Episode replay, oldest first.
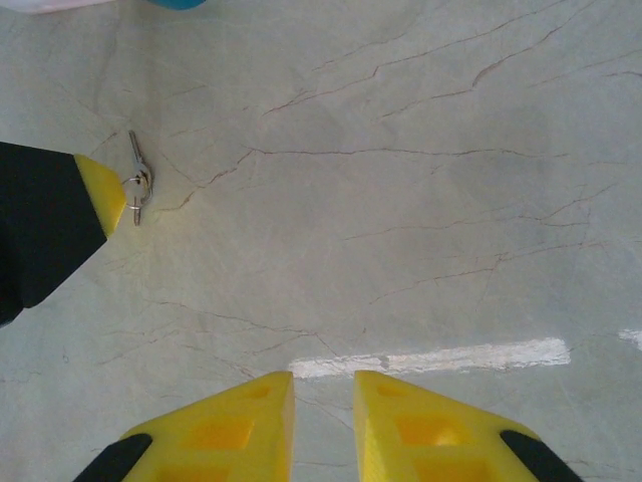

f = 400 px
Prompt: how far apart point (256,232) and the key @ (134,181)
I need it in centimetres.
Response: 7.4 cm

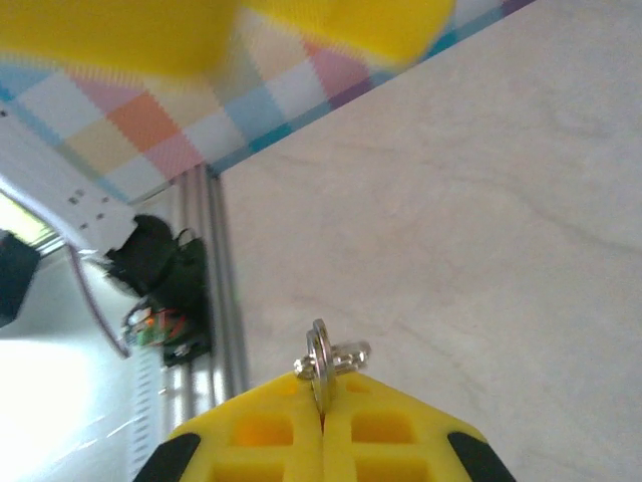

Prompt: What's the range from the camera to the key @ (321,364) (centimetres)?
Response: 7.5 cm

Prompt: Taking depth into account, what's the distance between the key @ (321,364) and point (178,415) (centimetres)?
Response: 42.7 cm

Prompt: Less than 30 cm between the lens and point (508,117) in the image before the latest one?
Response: yes

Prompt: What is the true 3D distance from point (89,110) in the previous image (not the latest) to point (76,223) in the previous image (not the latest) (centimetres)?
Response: 8.6 cm

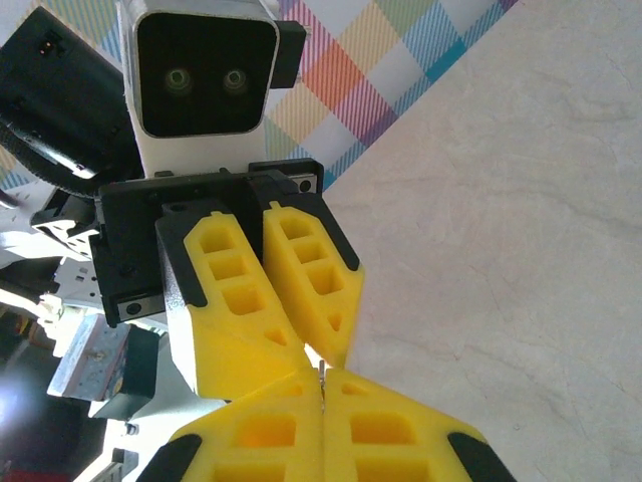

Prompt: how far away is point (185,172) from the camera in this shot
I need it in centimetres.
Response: 16.0 cm

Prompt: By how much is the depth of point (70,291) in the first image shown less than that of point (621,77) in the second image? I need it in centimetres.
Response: 22.5 cm

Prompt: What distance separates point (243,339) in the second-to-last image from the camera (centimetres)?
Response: 46.3 cm

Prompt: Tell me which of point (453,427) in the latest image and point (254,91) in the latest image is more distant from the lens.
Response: point (254,91) in the latest image

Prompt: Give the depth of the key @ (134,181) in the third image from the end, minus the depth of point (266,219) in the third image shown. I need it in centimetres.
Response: 6.1 cm

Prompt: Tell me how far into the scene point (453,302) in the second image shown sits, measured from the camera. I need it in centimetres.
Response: 38.7 cm

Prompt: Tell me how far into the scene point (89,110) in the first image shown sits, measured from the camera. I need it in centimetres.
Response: 20.4 cm

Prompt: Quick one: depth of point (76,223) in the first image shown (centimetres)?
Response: 15.0 cm

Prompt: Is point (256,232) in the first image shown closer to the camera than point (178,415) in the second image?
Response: yes

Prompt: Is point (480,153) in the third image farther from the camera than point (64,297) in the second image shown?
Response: no

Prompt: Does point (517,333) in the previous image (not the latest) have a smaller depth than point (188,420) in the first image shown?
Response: no

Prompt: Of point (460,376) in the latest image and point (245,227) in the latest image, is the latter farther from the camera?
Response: no

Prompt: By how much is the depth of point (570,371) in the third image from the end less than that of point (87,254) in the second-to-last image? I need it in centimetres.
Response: 26.9 cm

